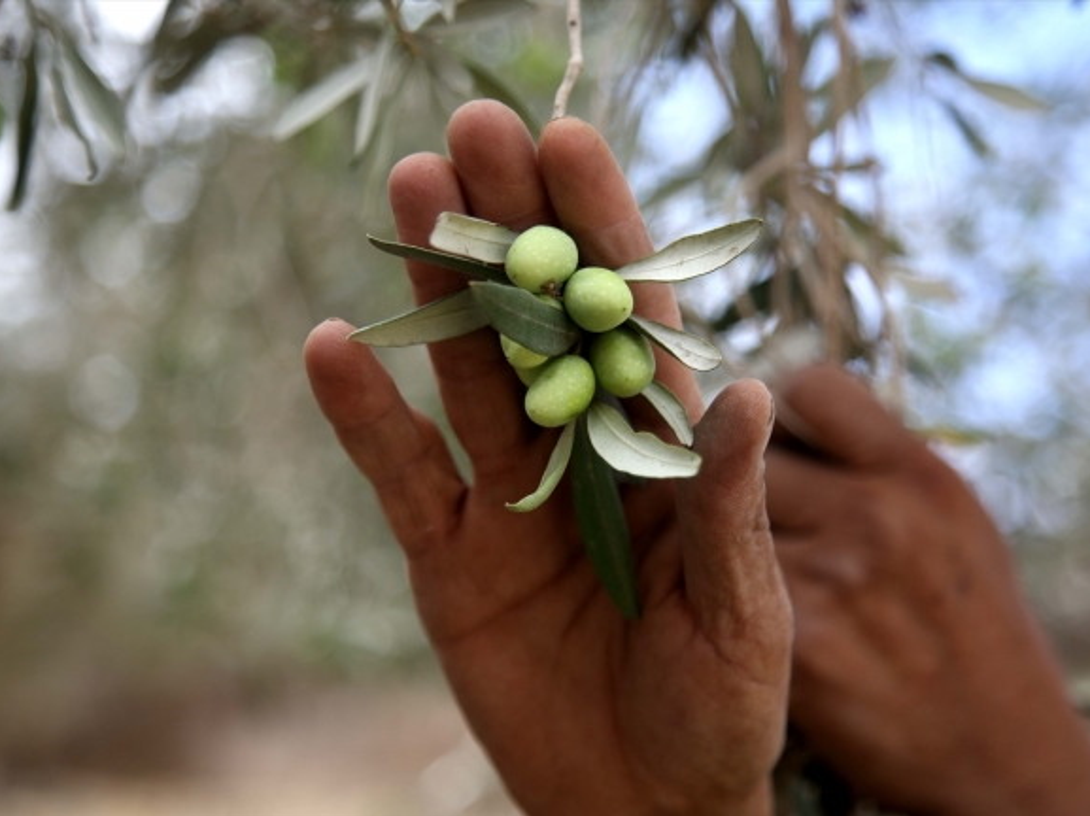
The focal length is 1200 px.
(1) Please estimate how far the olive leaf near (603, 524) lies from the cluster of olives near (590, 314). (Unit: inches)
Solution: 2.7 in
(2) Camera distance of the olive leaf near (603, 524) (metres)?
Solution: 0.316 m
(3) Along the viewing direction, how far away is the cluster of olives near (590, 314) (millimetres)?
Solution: 273 mm
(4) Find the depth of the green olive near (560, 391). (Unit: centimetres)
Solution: 27.2 cm
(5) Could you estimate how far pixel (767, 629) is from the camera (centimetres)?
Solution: 32.2 cm
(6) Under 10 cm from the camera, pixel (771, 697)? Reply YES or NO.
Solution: NO
